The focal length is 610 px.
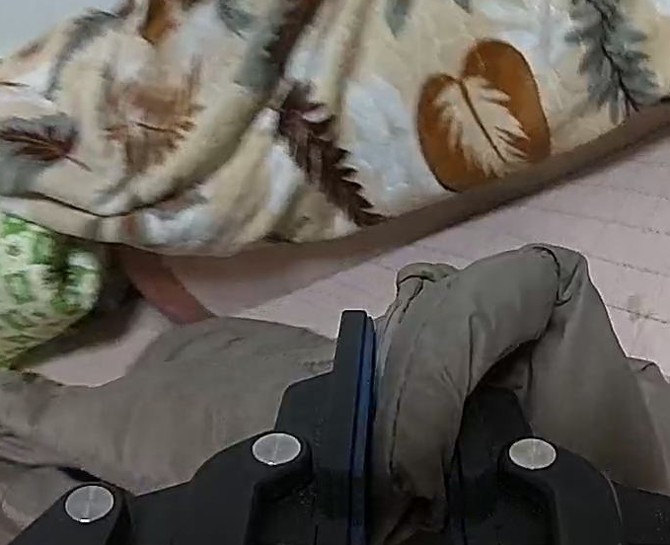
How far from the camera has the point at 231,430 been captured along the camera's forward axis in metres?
0.200

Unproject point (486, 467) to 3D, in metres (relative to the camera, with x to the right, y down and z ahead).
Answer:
(0.021, 0.028, 0.081)

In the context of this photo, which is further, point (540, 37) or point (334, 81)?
point (334, 81)

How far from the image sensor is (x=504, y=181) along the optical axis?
0.483 m

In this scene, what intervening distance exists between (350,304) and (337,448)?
478mm

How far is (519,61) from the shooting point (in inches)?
16.65

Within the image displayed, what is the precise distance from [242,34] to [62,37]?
0.305m

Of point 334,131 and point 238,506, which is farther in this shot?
point 334,131

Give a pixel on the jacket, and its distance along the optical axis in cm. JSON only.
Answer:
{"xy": [481, 342], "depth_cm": 10.2}

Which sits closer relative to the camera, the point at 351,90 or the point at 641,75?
the point at 641,75

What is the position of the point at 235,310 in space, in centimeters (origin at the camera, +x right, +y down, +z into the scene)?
(-10.9, 4.3, 66.2)

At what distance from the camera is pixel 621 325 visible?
365 millimetres

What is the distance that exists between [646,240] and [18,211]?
1.951 ft

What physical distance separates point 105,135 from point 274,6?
21.2cm

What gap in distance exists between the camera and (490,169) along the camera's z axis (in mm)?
458

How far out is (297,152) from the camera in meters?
0.506

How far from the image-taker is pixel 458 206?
1.721 ft

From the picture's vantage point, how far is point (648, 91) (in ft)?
1.257
